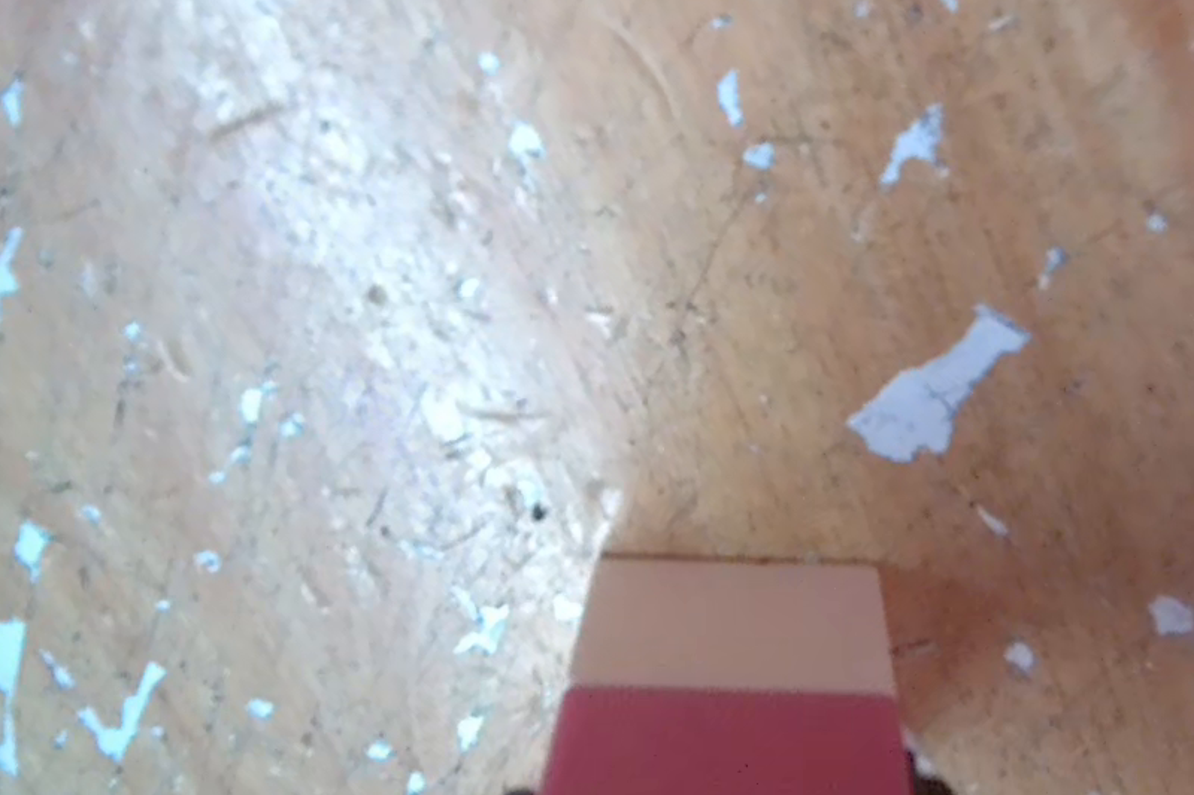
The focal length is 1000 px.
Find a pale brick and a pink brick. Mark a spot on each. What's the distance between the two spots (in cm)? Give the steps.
Pale brick: at (730, 618), depth ≈ 9.7 cm
Pink brick: at (717, 762), depth ≈ 8.4 cm
Gap in the image plane ≈ 0.7 cm
Depth gap = 9.7 - 8.4 = 1.3 cm
Total distance = √(gap in the image plane² + depth gap²) = √(0.7² + 1.3²) = 1.5 cm
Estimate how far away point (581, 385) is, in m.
0.095
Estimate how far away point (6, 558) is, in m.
0.108
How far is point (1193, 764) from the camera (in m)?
0.105
